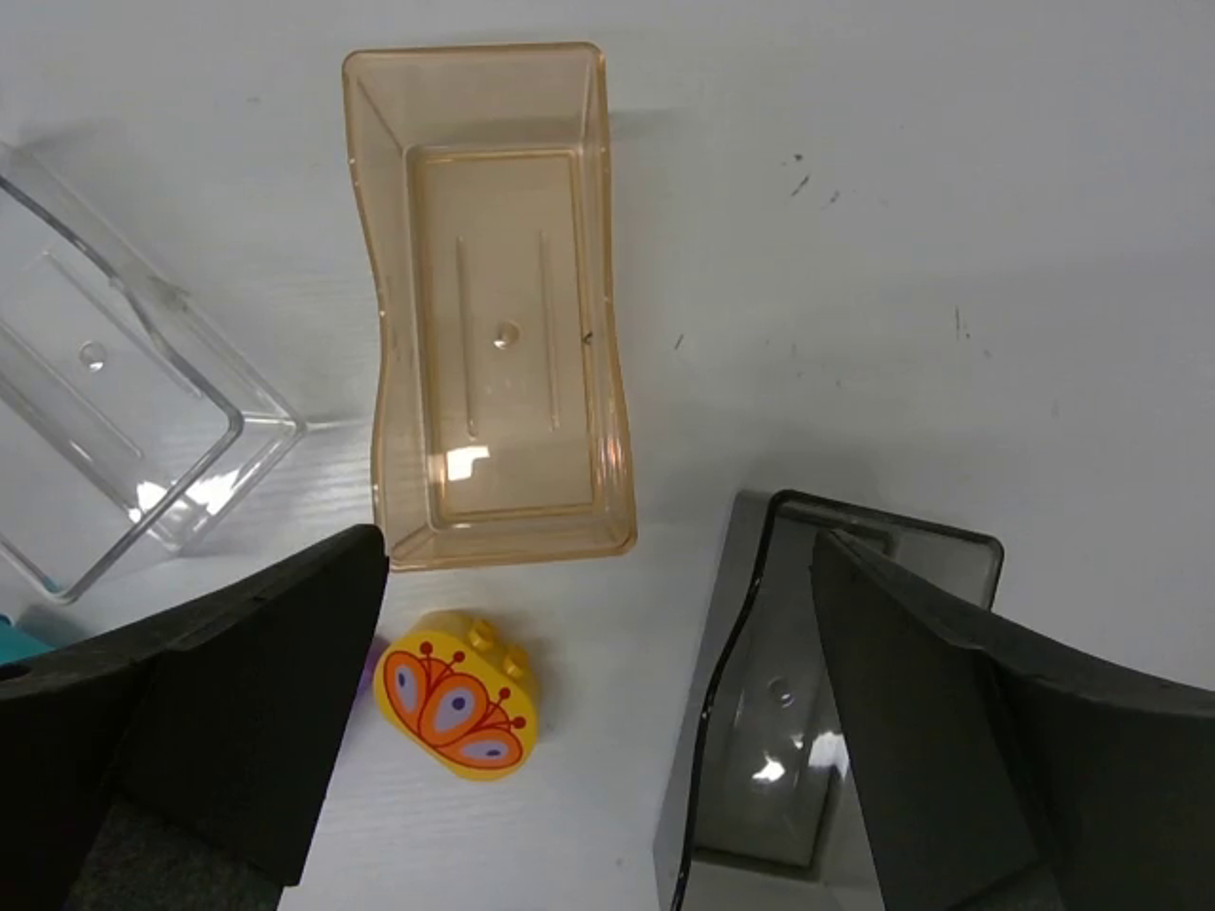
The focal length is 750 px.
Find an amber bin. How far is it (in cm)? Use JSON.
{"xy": [479, 143], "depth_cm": 28.8}
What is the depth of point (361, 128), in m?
0.229
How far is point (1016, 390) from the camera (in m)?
0.308
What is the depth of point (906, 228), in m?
0.304
